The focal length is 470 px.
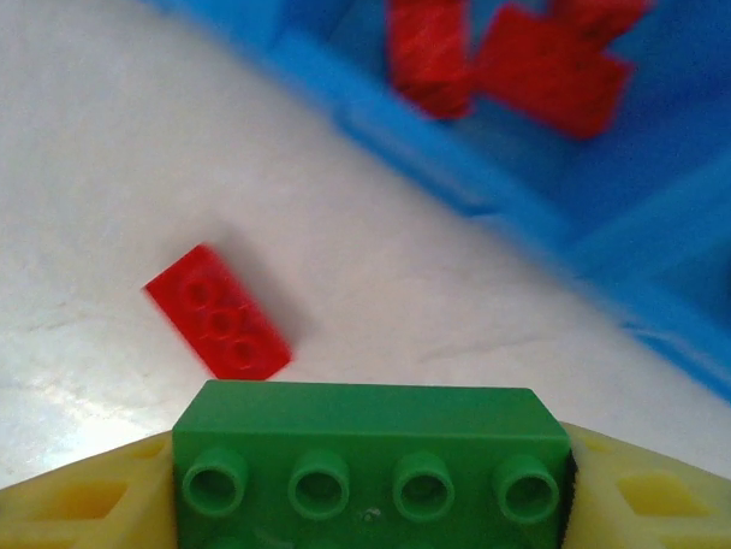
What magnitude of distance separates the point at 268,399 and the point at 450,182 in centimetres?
12.2

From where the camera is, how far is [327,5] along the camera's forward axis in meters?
0.192

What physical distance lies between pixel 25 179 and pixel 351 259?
15.4 cm

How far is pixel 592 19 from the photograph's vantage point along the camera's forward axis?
200 mm

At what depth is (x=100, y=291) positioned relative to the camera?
21.7 centimetres

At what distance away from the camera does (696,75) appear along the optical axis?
0.165 m

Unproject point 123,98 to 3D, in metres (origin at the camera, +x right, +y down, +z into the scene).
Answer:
(-0.112, -0.081, 0.215)

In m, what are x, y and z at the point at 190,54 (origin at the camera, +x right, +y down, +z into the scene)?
(-0.081, -0.102, 0.217)

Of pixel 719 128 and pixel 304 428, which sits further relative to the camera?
pixel 719 128

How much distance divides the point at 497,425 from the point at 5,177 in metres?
0.240

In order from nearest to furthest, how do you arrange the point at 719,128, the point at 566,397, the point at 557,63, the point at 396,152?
the point at 719,128
the point at 396,152
the point at 557,63
the point at 566,397

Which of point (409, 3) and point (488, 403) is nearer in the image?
point (488, 403)

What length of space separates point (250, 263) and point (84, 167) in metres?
0.088

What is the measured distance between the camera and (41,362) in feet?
0.708

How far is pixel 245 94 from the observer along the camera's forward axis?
8.65 inches

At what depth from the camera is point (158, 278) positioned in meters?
0.199

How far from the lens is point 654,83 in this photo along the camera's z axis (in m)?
0.193

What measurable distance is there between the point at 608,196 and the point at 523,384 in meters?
0.106

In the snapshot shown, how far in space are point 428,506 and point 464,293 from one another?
16.5cm

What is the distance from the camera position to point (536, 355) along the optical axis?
0.235 meters

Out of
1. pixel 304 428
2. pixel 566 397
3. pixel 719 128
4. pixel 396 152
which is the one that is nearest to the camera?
pixel 304 428

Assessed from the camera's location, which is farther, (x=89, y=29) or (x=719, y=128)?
(x=89, y=29)

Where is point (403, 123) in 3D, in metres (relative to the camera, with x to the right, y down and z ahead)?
(0.014, -0.054, 0.170)
